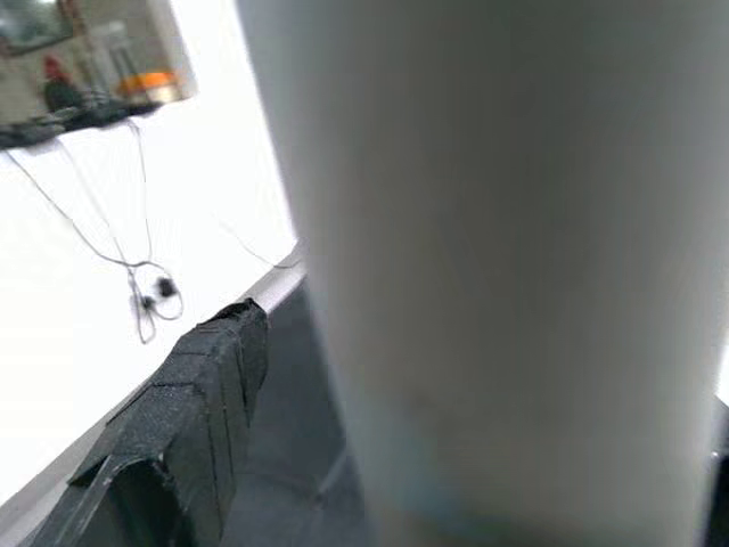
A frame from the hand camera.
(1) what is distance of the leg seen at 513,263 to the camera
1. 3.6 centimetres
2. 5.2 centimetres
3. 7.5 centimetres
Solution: 1.
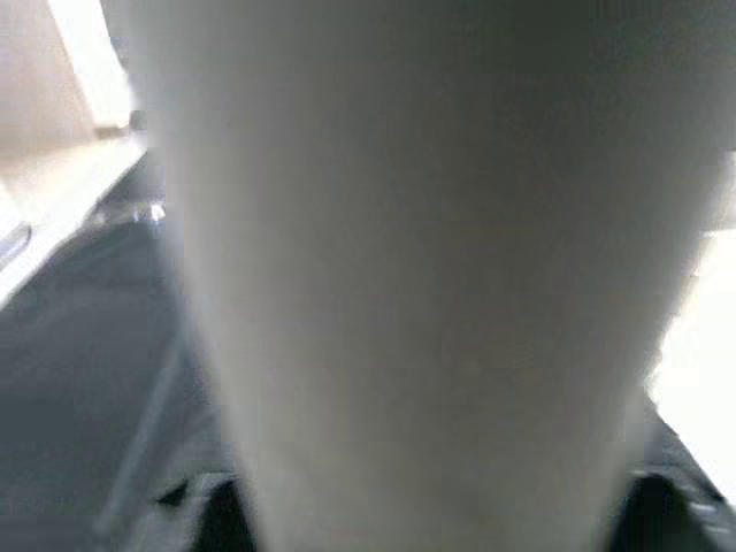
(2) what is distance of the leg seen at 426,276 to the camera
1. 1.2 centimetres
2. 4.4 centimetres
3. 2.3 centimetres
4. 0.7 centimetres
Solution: 2.
